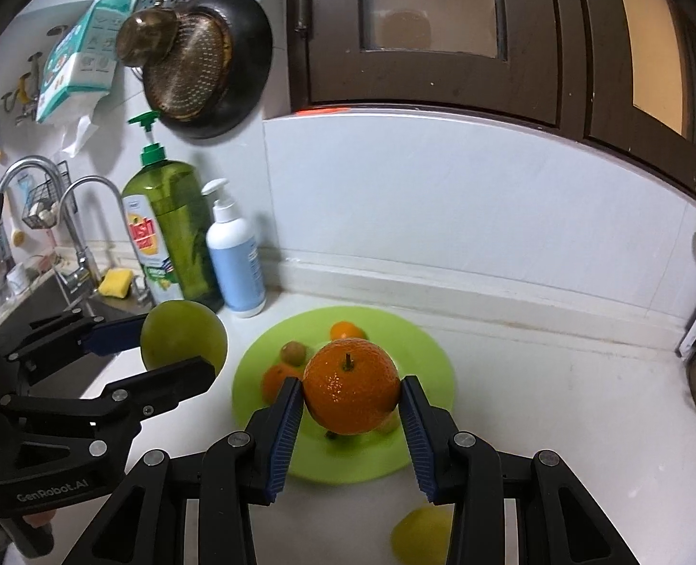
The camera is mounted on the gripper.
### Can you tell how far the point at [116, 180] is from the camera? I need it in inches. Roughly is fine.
17 inches

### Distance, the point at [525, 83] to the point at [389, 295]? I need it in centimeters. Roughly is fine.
35 centimeters

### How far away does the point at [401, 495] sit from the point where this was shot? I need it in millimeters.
190 millimeters

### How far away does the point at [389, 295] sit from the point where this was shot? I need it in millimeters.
393 millimeters

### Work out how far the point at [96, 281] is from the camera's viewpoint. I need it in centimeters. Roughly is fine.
50 centimeters

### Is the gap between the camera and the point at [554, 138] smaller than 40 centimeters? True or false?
true

